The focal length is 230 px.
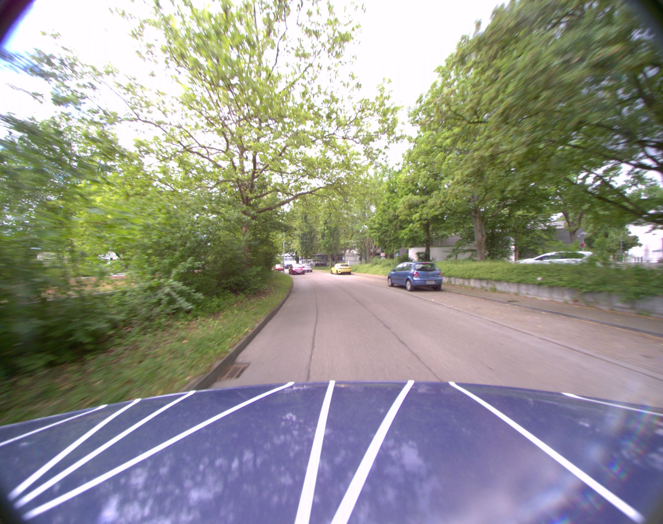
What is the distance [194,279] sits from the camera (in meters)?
6.93

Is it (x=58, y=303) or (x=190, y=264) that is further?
(x=190, y=264)

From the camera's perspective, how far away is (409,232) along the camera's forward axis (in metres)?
20.3

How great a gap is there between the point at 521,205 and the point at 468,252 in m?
5.06

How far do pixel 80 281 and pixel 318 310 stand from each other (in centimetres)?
610

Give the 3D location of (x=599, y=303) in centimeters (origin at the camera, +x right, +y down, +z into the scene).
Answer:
(729, 105, 637)

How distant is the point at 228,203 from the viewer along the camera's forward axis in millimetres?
5581

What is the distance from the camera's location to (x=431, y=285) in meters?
11.0

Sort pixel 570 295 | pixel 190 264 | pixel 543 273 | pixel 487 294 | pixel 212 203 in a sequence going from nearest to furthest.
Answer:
pixel 212 203, pixel 190 264, pixel 570 295, pixel 543 273, pixel 487 294

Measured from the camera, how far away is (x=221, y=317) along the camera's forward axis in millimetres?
6824

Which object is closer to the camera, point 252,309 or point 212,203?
point 212,203

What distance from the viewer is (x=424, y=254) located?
82.5ft

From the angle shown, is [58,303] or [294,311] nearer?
[58,303]

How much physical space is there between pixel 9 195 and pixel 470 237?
71.8 feet

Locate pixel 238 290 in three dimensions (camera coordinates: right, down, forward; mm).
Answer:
(-4273, 1176, 10577)

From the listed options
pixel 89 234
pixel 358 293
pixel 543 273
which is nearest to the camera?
pixel 89 234

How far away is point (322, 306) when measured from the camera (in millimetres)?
9124

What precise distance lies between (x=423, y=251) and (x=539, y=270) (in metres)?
18.3

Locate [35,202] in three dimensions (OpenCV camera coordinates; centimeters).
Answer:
(-415, -87, 325)

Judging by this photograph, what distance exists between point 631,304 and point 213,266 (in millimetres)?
12389

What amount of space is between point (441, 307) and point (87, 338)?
28.8ft

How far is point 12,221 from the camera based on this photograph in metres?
3.66

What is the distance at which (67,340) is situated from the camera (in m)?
3.24
